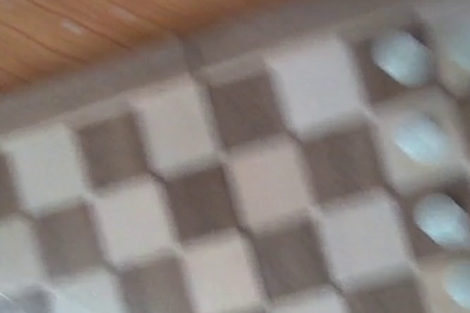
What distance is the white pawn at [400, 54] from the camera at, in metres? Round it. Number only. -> 0.21
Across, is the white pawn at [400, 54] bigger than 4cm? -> no
